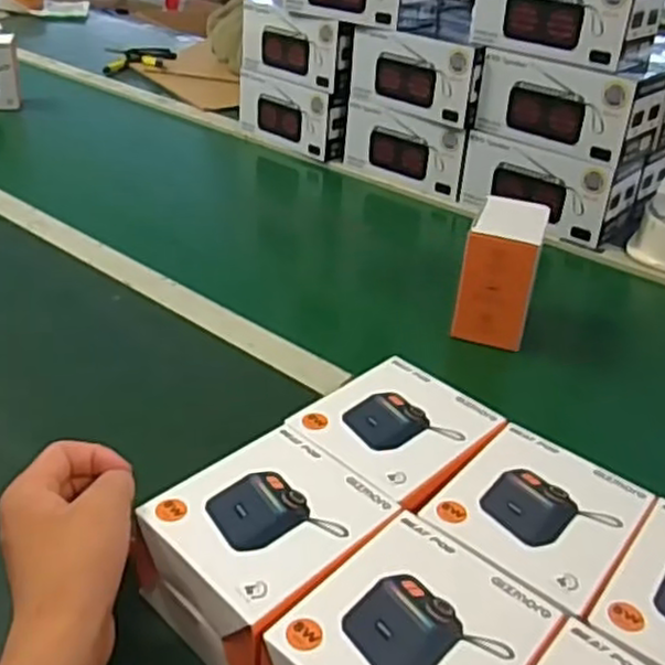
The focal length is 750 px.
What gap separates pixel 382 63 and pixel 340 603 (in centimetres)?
76.2

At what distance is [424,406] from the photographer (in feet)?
1.661

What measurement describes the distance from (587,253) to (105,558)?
0.687 metres

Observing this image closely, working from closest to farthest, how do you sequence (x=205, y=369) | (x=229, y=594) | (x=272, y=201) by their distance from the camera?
(x=229, y=594), (x=205, y=369), (x=272, y=201)

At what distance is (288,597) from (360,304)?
2.475 feet

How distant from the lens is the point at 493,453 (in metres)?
0.468

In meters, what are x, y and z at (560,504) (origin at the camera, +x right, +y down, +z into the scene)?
(0.131, 0.097, 0.441)

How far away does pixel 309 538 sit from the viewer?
16.10 inches

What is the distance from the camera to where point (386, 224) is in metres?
1.053

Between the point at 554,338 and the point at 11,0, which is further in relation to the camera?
the point at 11,0

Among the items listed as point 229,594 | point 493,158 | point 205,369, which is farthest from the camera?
point 493,158

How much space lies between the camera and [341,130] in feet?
3.430

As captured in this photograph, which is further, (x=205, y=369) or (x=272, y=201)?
(x=272, y=201)

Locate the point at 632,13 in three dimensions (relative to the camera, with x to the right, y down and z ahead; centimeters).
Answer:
(32.5, -34.6, 78.5)

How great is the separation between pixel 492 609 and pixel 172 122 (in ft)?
3.268

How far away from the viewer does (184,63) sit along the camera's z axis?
56.30 inches

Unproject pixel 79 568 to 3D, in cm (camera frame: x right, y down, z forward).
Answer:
(-12.0, 11.1, 37.3)

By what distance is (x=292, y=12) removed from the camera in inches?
39.53

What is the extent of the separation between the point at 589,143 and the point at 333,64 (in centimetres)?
37.0

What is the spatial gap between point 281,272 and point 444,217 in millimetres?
292

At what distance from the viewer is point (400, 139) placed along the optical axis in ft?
3.243

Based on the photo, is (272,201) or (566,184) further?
(272,201)

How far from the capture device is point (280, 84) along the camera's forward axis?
42.22 inches
